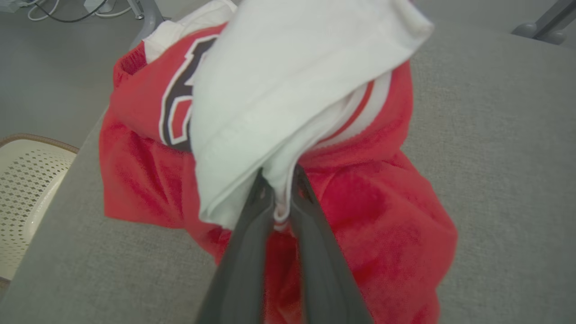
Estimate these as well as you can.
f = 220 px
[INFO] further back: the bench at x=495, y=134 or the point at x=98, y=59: the point at x=98, y=59
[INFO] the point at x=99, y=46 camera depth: 755 mm
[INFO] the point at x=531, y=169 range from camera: 160 mm
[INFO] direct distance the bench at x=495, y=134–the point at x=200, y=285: 246 mm
